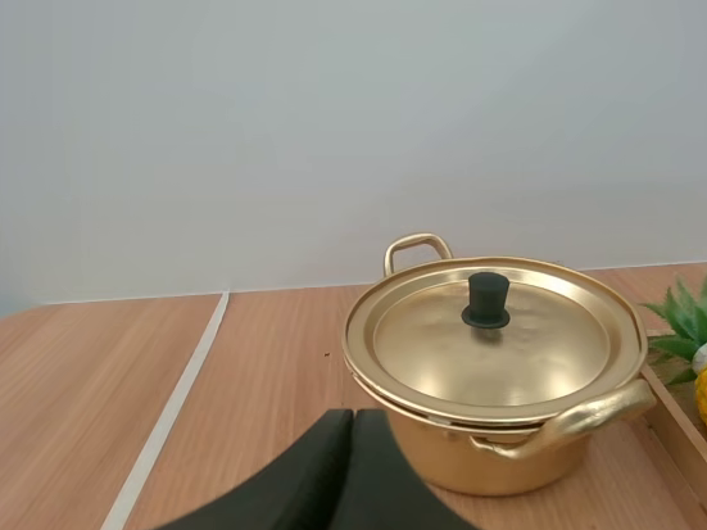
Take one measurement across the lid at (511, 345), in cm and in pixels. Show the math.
Actual size ≈ 16.4 cm
Edge pixels: (353, 307), (635, 375)
Apparent size = √((635 − 353)² + (375 − 307)²) = 290 px
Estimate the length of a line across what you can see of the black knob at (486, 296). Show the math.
Actual size ≈ 3.1 cm
Edge pixels: (486, 272), (486, 327)
Apparent size = 327 − 272 = 55 px
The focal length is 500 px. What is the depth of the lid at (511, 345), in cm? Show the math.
Depth = focal length × actual size / apparent size = 500 × 16.4 / 290 = 28.3 cm
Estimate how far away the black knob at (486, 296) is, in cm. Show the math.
Depth = focal length × actual size / apparent size = 500 × 3.1 / 55 = 28.2 cm
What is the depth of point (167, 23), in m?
0.374
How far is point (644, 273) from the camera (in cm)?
49.0
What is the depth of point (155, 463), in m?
0.303
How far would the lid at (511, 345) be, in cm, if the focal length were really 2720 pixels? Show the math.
Depth = focal length × actual size / apparent size = 2720 × 16.4 / 290 = 153.8 cm
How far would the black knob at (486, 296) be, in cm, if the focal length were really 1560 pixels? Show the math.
Depth = focal length × actual size / apparent size = 1560 × 3.1 / 55 = 87.9 cm
